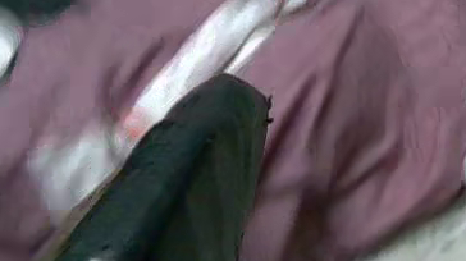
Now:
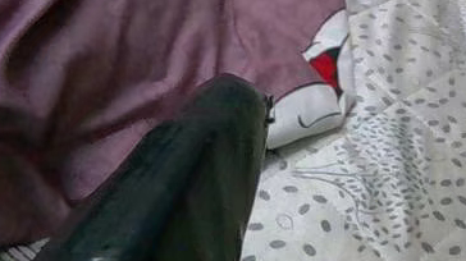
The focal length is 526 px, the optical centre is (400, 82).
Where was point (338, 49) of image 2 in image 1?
out of view
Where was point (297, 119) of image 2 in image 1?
out of view
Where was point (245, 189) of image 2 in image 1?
on the gripper
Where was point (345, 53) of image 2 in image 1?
out of view
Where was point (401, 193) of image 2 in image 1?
out of view
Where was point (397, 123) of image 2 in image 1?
out of view
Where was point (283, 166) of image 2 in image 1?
out of view
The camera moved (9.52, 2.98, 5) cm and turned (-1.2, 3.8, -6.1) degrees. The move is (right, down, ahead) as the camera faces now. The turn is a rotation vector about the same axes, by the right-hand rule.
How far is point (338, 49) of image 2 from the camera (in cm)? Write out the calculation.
Match in image 1: out of view, so can't triangulate
Depth by eye ≈ 39.7 cm
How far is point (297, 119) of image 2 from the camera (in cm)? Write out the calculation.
Match in image 1: out of view, so can't triangulate
Depth by eye ≈ 32.9 cm
